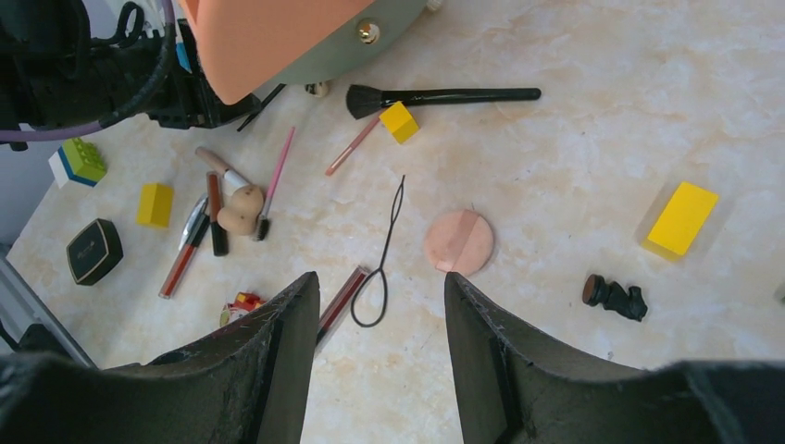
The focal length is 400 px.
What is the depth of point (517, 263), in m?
0.331
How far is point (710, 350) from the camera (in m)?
0.273
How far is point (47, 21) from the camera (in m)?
0.281
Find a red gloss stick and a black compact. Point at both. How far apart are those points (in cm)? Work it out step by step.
Red gloss stick: pixel (203, 222), depth ≈ 45.4 cm
Black compact: pixel (93, 250), depth ≈ 48.9 cm
Gap across the image ≈ 15.7 cm
Depth gap = 48.9 − 45.4 = 3.5 cm
Total distance = √(gap across the image² + depth gap²) = √(15.7² + 3.5²) = 16.1 cm
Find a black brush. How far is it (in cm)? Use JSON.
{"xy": [368, 99], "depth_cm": 40.8}
